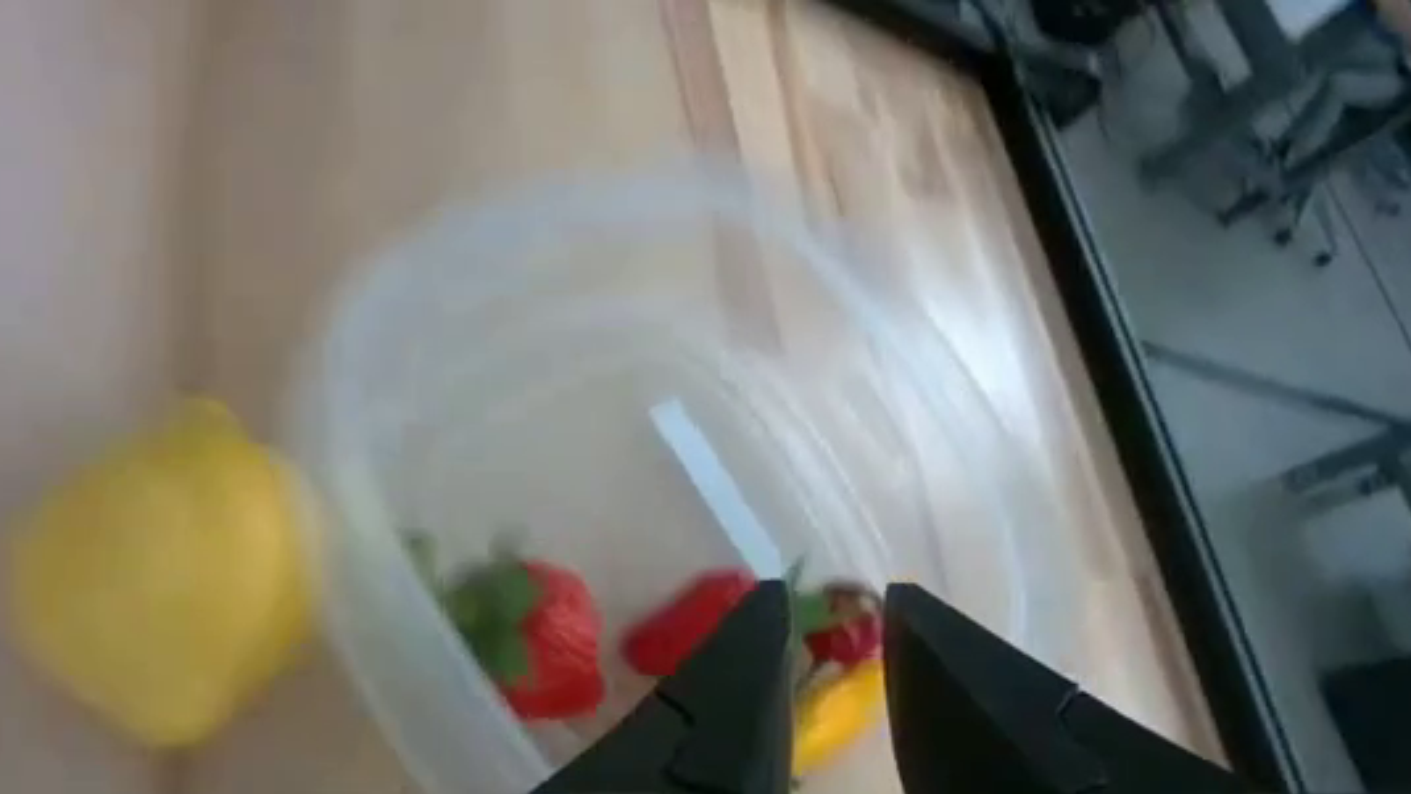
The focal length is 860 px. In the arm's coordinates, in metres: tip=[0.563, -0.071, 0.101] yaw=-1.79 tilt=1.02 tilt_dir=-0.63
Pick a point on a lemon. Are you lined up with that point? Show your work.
Lemon: at (156, 552)
Where the gripper would land if it went straight down: (552, 767)
Gap right in the image ≈ -0.080 m
Gap up in the image ≈ 0.015 m
Image right, in the arm's axes = (cos(yaw), sin(yaw)) = (cos(-1.79), sin(-1.79)) = (-0.217, -0.976)
Image up, in the arm's axes = (-sin(yaw), cos(yaw)) = (0.976, -0.217)
Move = gap right × image right + gap up × image up = -0.080 × (-0.217, -0.976) + 0.015 × (0.976, -0.217) = (0.032, 0.075) m
New position = tip + move = (0.563, -0.071) + (0.032, 0.075) = (0.595, 0.004) m
Distance to move = √(0.032² + 0.075²) = 0.082 m
Lined up (within 0.02 m)? 0.082 ≥ 0.02, so no
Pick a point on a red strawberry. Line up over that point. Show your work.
Red strawberry: at (660, 642)
Where the gripper would land if it went straight down: (552, 767)
Gap right in the image ≈ 0.014 m
Gap up in the image ≈ 0.026 m
Image right, in the arm's axes = (cos(yaw), sin(yaw)) = (cos(-1.79), sin(-1.79)) = (-0.217, -0.976)
Image up, in the arm's axes = (-sin(yaw), cos(yaw)) = (0.976, -0.217)
Move = gap right × image right + gap up × image up = 0.014 × (-0.217, -0.976) + 0.026 × (0.976, -0.217) = (0.022, -0.019) m
New position = tip + move = (0.563, -0.071) + (0.022, -0.019) = (0.585, -0.090) m
Distance to move = √(0.022² + (-0.019)²) = 0.029 m
Already lined up (within 0.02 m)? 0.029 ≥ 0.02, so no
